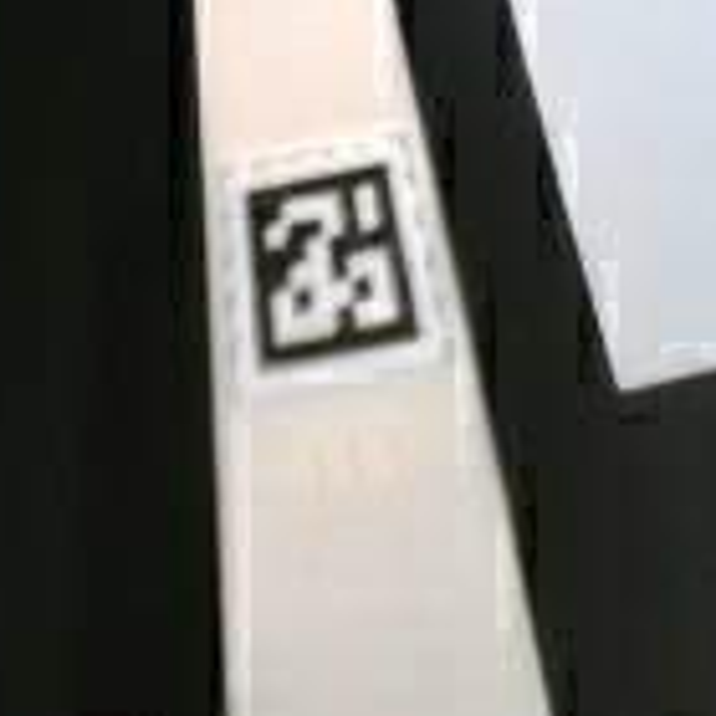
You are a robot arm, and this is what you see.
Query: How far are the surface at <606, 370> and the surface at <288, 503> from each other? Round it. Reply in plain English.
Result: Roughly 3 in.
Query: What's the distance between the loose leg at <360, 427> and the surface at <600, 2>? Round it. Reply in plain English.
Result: It comes to 5 in.
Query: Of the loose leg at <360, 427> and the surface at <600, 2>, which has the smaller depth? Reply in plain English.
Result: The nearer one is the loose leg at <360, 427>.
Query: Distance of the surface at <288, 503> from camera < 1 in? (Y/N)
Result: N
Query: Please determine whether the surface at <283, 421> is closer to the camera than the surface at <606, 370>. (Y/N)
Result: Y
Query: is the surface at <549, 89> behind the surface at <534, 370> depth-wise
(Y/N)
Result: Y
